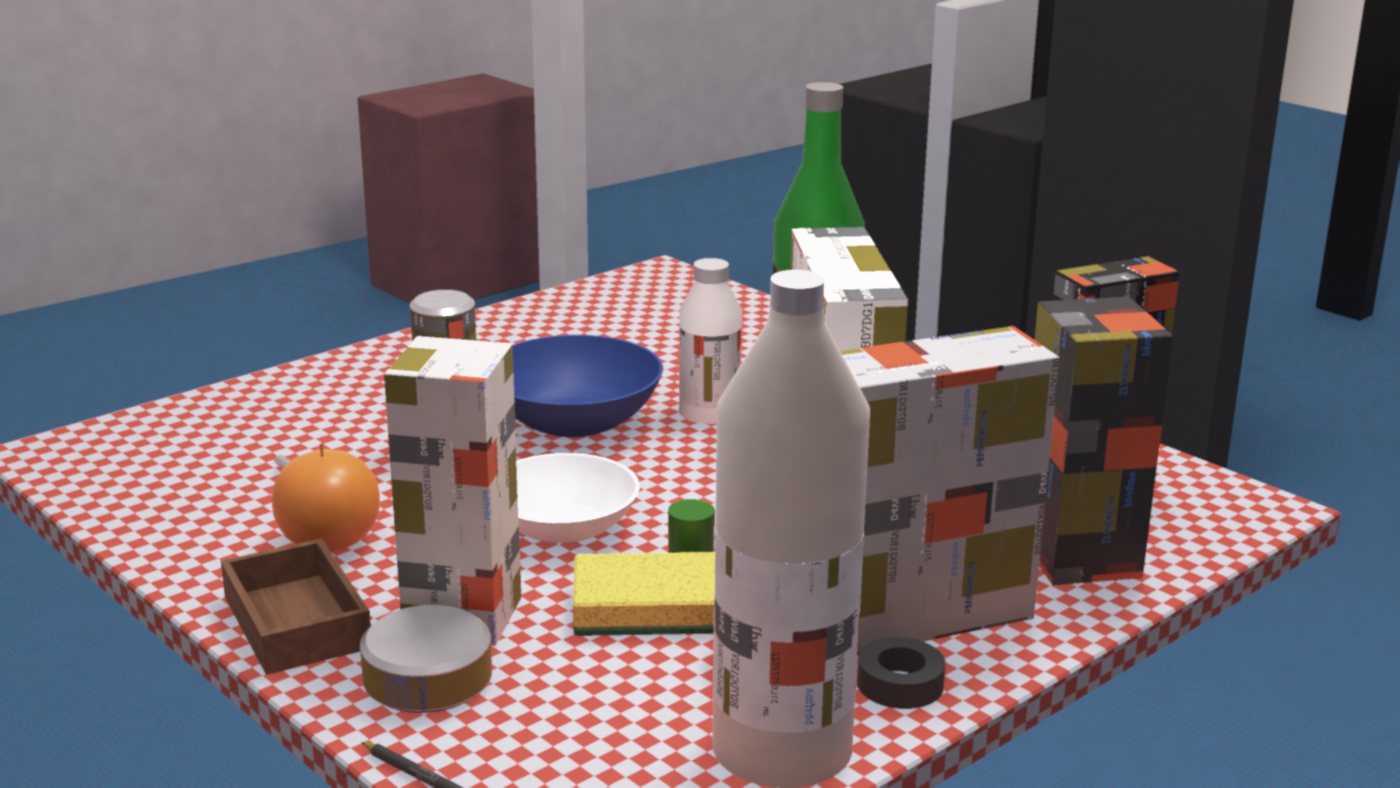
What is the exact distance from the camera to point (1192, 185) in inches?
108.03

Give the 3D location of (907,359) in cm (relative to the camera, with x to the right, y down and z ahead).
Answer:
(13.7, -2.3, 115.6)

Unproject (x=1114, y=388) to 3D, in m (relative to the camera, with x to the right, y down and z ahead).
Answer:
(0.291, -0.004, 1.229)

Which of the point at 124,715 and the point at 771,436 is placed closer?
the point at 771,436

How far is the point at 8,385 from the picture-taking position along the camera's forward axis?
11.631ft

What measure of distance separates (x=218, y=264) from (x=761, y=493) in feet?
11.275

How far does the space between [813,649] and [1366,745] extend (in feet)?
5.555

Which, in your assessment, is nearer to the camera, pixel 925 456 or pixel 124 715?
pixel 925 456

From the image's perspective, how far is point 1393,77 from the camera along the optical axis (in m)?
3.726

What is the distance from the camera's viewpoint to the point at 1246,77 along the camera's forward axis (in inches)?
103.31

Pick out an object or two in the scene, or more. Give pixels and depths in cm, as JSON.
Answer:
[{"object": "can", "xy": [426, 658], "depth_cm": 112.5}, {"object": "sponge", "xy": [643, 594], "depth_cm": 121.9}]

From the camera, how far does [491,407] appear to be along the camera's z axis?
1147mm

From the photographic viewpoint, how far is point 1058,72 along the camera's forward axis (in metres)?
2.878

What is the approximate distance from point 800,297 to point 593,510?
463 mm

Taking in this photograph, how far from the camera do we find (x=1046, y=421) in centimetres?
118.0

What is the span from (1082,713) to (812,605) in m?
1.607

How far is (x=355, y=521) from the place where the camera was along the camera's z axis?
51.05 inches

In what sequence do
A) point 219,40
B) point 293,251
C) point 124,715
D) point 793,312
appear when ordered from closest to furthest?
point 793,312 → point 124,715 → point 219,40 → point 293,251
